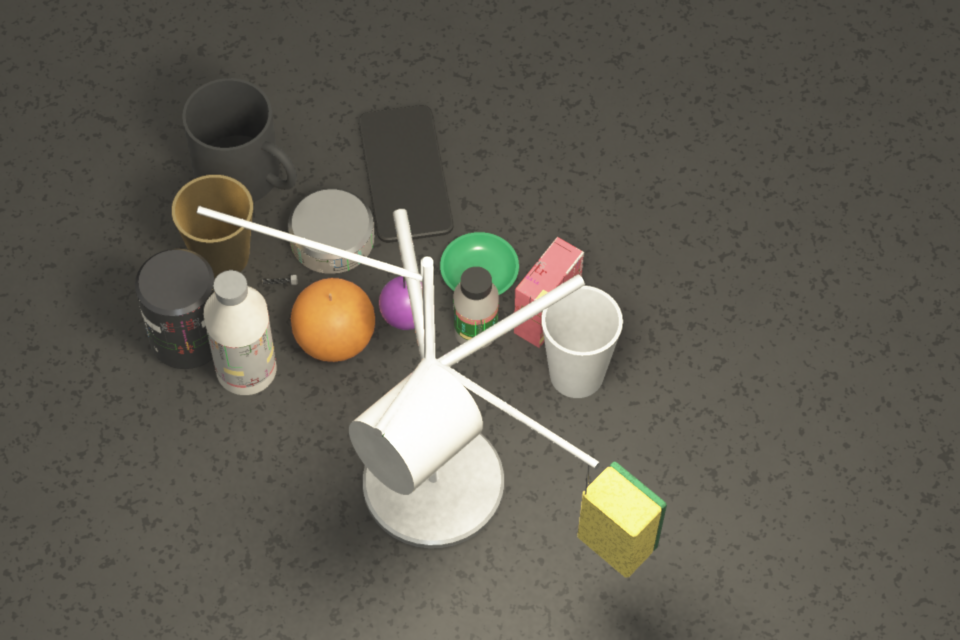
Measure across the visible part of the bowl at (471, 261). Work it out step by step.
Physical span ~ 7.7 cm
Opposite edges: (441, 259), (518, 266)
Apparent span = sqrt((518 - 441)**2 + (266 - 259)**2) = 77 px
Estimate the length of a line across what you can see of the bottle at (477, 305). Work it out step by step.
Physical span ~ 4.1 cm
Opposite edges: (454, 305), (497, 305)
Apparent span = 497 - 454 = 43 px
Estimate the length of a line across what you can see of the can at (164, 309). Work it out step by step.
Physical span ~ 5.9 cm
Opposite edges: (140, 309), (203, 309)
Apparent span = 203 - 140 = 63 px
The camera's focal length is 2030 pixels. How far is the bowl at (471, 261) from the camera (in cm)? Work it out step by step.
Distance from the camera = focal length * physical span / apparent span = 2030 * 7.7 / 77 = 203.0 cm
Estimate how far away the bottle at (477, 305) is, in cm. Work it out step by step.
Distance from the camera = focal length * physical span / apparent span = 2030 * 4.1 / 43 = 193.6 cm
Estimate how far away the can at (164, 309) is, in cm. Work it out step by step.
Distance from the camera = focal length * physical span / apparent span = 2030 * 5.9 / 63 = 190.1 cm
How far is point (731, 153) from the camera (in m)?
2.110
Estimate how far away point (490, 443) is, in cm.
192.4
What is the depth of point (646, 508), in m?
1.648
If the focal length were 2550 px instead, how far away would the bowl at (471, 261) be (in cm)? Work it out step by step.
Distance from the camera = focal length * physical span / apparent span = 2550 * 7.7 / 77 = 255.0 cm
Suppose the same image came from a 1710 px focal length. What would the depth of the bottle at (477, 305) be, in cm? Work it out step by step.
Distance from the camera = focal length * physical span / apparent span = 1710 * 4.1 / 43 = 163.0 cm
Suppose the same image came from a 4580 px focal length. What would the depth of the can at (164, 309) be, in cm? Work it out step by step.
Distance from the camera = focal length * physical span / apparent span = 4580 * 5.9 / 63 = 428.9 cm
